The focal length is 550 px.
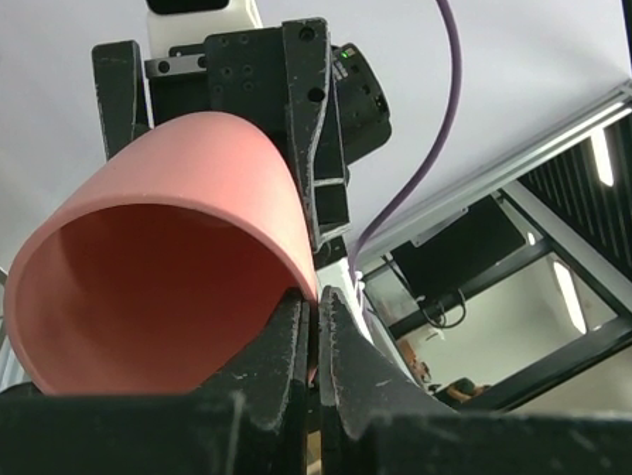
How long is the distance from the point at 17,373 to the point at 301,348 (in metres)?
0.697

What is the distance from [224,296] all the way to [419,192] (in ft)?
2.283

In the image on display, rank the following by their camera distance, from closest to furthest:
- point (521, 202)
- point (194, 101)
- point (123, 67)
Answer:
point (123, 67)
point (194, 101)
point (521, 202)

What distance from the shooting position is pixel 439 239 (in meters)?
0.981

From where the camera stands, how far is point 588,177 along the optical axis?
414.9cm

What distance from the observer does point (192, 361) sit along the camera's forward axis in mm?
169

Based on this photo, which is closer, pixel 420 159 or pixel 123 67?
pixel 123 67

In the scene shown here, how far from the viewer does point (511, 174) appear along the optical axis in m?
0.853

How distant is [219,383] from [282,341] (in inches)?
0.78

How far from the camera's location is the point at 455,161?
0.833 metres

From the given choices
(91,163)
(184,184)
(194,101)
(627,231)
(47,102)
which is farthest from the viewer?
(627,231)

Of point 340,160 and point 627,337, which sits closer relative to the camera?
point 340,160

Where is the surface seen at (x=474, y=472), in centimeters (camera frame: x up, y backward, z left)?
(-1.3, -3.1, -0.9)

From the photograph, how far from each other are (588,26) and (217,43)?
68.3 centimetres

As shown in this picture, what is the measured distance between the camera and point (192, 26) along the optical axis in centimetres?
28.3

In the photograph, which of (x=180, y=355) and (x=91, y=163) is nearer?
(x=180, y=355)

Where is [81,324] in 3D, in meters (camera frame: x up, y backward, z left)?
(-0.024, -0.152, 0.065)

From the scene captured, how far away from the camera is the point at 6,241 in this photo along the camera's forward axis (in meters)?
0.736

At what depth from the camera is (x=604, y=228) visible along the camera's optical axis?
14.288 ft

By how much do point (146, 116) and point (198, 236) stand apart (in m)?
0.090

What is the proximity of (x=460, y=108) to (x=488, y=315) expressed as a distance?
436.6cm

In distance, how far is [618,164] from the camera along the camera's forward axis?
3.699 m

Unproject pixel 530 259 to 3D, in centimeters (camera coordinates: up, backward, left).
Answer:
(-19.7, -501.9, -194.5)
